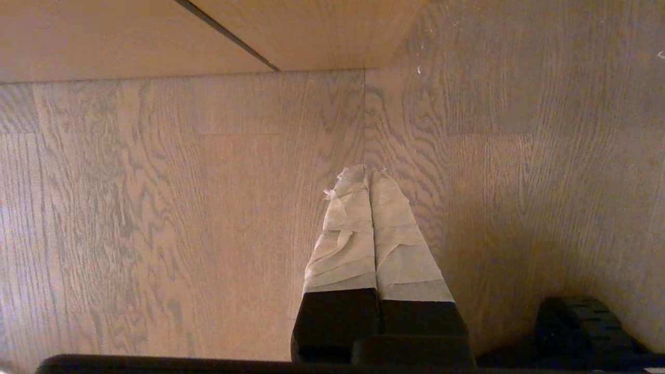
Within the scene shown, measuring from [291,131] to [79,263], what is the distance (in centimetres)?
45.2

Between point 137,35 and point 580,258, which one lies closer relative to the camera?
point 137,35

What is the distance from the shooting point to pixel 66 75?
0.47m

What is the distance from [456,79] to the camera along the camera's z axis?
1.658 ft

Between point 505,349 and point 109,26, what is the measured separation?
0.70m

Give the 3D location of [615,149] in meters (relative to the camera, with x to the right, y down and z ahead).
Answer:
(0.437, -0.066, 0.518)

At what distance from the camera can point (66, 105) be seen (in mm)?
539

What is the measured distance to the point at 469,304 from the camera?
1.906ft

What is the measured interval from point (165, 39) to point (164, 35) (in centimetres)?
1.3

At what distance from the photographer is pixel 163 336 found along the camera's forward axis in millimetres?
621

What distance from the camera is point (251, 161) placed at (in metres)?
0.55

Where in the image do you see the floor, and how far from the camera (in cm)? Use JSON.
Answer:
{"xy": [155, 208], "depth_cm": 56.9}

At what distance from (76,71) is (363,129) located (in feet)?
1.31

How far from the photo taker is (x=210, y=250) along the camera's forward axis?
1.903 feet

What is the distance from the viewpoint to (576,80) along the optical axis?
499mm

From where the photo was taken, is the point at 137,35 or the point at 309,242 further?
the point at 309,242

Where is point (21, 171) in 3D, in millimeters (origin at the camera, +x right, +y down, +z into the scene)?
(-527, -34, 567)
